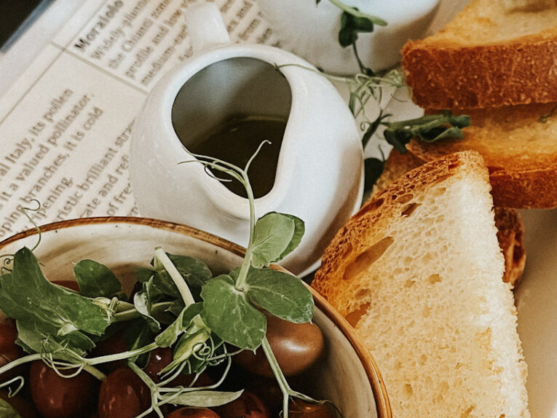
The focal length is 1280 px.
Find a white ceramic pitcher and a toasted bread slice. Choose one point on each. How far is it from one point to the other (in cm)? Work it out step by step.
White ceramic pitcher: at (239, 94), depth ≈ 35.4 cm
Toasted bread slice: at (443, 357), depth ≈ 34.5 cm
Gap across the image ≈ 9.1 cm
Depth gap = 35.4 - 34.5 = 0.9 cm
Distance = √(gap across the image² + depth gap²) = √(9.1² + 0.9²) = 9.1 cm
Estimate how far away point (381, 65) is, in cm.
41.5
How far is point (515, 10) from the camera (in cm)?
41.5
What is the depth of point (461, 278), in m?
0.349
